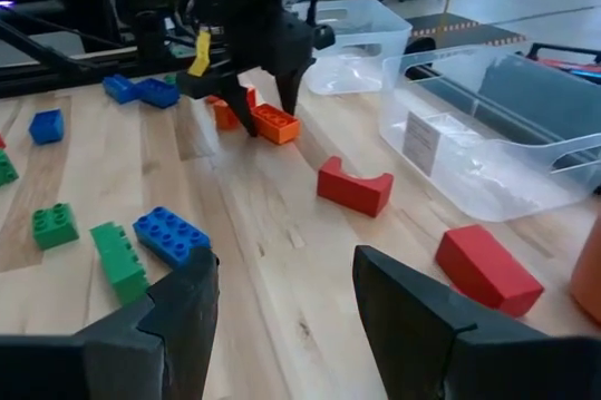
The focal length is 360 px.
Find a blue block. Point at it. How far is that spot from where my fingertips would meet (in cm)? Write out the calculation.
Where the fingertips would meet: pixel (284, 264), depth ≈ 10.9 cm
Blue block: pixel (166, 233), depth ≈ 28.9 cm
Ahead = object depth - fingertip depth = 28.9 - 10.9 = 18.0 cm
Right of the fingertips ≈ -7.7 cm
Down from the fingertips ≈ 0.6 cm
Total distance = √(ahead² + right² + down²) = √(18.0² + (-7.7)² + 0.6²) = 19.6 cm
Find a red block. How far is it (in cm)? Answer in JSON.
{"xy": [491, 277], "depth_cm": 23.0}
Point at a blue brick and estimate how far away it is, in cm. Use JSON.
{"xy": [158, 93], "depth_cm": 51.3}
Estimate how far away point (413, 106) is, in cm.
47.3
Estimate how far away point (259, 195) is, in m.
0.354
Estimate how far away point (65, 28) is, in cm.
85.4
